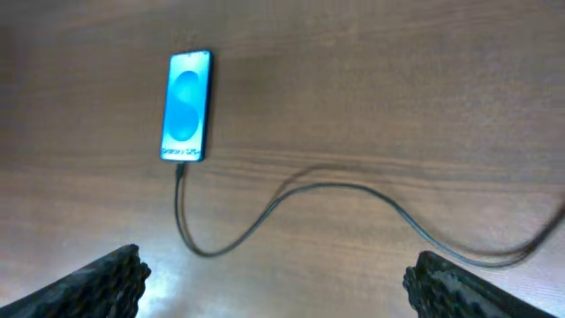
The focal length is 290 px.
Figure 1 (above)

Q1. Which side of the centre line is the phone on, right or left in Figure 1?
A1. left

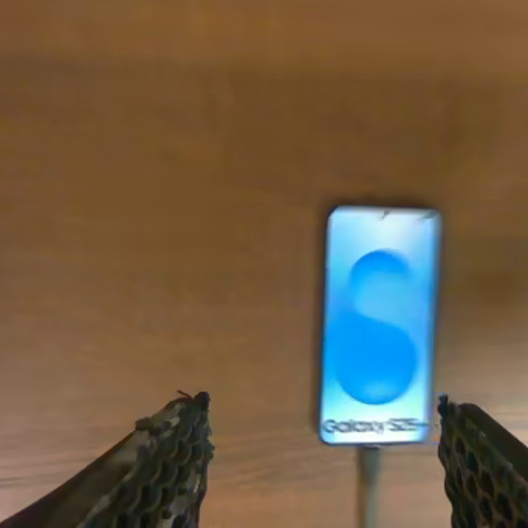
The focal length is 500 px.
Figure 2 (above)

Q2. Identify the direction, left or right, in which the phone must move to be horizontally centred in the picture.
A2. left

